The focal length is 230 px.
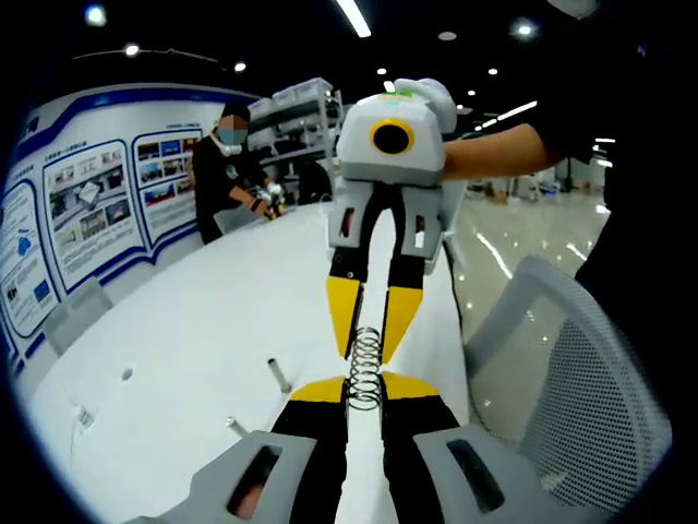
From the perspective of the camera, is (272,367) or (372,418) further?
(272,367)

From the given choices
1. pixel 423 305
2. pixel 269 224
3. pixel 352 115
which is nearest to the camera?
pixel 352 115

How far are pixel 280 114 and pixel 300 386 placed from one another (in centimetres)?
265.9

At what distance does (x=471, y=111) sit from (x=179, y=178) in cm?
608.4

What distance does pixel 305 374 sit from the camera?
0.294 metres

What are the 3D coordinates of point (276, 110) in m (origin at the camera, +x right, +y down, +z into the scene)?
(-0.827, -1.638, 1.912)

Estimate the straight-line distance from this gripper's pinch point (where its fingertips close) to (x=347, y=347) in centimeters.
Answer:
1.9

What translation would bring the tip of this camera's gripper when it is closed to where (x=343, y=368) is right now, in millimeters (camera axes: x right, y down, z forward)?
(-21, 82, 186)

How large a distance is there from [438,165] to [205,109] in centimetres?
309.4

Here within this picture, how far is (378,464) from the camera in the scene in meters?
0.169

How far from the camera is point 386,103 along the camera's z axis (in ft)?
0.377

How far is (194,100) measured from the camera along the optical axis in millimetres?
1642

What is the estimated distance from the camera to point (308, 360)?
1.052 feet

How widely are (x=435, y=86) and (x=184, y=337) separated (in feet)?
1.864

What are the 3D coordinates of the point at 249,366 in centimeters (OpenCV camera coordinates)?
(-16.7, 15.5, 31.3)

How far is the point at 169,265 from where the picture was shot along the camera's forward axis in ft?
5.745

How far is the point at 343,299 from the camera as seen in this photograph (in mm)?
134

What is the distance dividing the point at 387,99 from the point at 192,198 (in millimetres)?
2644

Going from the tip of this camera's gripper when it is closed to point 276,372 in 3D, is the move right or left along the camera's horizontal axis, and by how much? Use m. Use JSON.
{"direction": "left", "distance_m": 0.100}

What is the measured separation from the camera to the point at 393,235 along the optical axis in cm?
79.5

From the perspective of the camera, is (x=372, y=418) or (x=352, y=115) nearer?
(x=352, y=115)

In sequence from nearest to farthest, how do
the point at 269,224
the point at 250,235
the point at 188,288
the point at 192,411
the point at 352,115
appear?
the point at 352,115 < the point at 192,411 < the point at 188,288 < the point at 250,235 < the point at 269,224

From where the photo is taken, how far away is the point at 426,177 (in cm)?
14.8

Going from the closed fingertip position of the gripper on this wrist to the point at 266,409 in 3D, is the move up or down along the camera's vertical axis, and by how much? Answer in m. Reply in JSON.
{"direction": "down", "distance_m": 0.124}

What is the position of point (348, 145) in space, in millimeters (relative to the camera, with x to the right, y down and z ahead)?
(-5, -81, 138)

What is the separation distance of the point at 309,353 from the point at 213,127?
2.996 metres

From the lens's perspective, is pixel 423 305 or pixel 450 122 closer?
pixel 450 122
